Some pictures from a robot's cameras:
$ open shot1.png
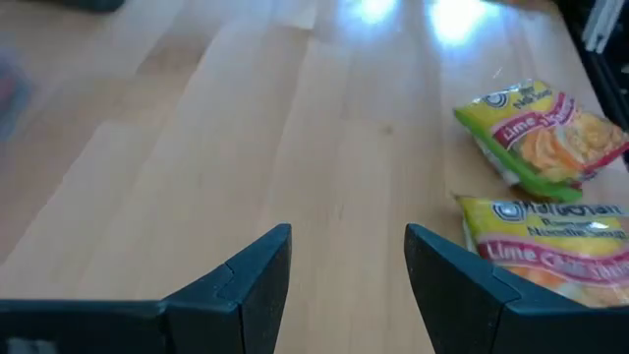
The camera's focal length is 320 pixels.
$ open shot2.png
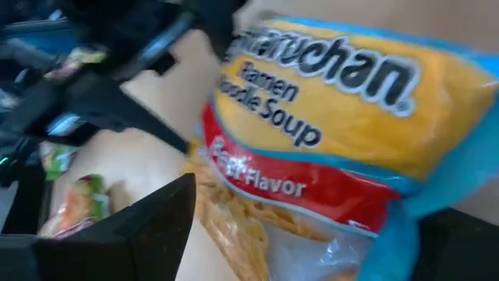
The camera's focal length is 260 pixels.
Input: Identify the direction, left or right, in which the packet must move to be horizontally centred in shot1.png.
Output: left
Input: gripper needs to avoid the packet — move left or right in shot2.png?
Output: left
